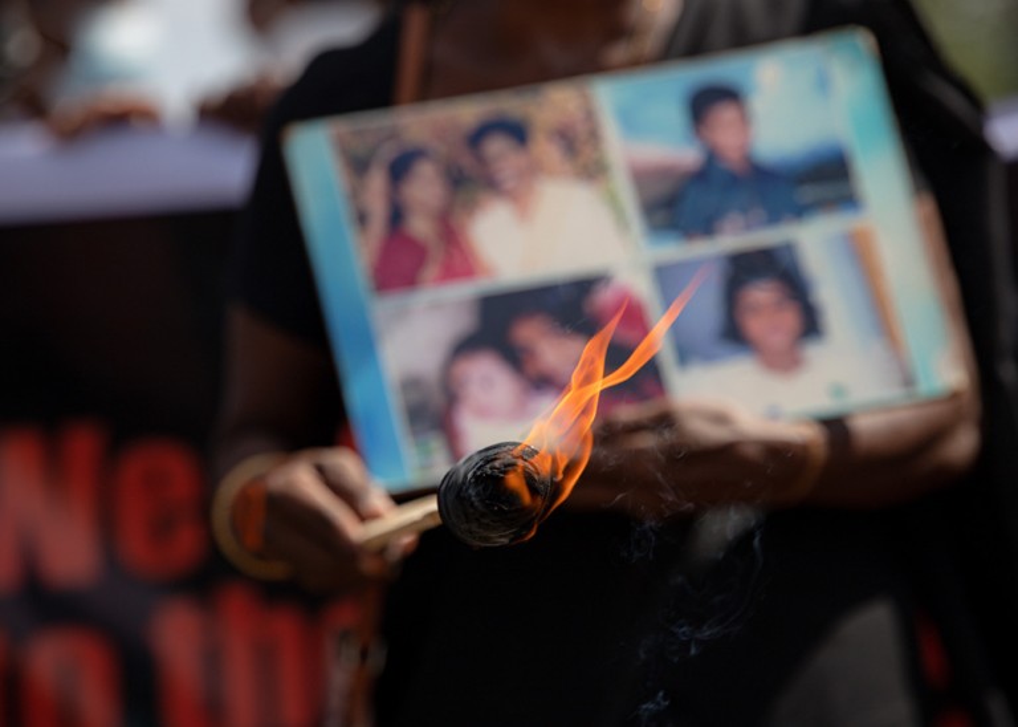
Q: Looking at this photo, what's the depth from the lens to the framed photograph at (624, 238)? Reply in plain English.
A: The framed photograph at (624, 238) sits about 1.47 m away.
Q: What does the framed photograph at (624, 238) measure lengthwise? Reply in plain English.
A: Estimated 0.42 m.
